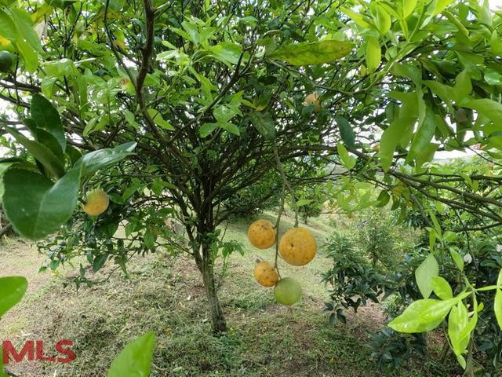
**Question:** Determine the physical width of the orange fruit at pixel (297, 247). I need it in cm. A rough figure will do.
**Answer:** 8 centimeters

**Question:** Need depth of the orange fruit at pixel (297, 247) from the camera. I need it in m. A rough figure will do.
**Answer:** 0.91 meters

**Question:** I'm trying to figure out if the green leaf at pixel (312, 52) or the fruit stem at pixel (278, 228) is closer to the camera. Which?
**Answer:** the green leaf

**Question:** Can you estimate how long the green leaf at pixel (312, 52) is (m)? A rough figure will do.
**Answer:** 0.12 meters

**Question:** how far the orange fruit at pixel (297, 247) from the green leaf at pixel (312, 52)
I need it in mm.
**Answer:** 436 millimeters

